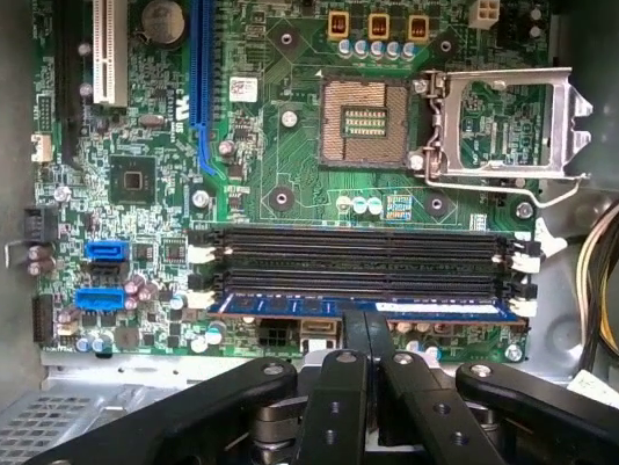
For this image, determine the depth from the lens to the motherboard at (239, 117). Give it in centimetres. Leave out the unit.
21.7
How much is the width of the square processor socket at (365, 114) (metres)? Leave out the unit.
0.040
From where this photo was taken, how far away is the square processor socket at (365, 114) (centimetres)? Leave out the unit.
21.6
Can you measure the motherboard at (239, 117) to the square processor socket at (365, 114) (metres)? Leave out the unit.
0.060
